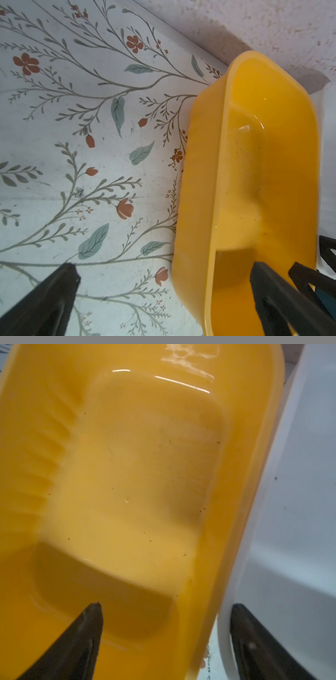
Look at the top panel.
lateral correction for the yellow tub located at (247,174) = right
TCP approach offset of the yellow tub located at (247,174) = 14.8 centimeters
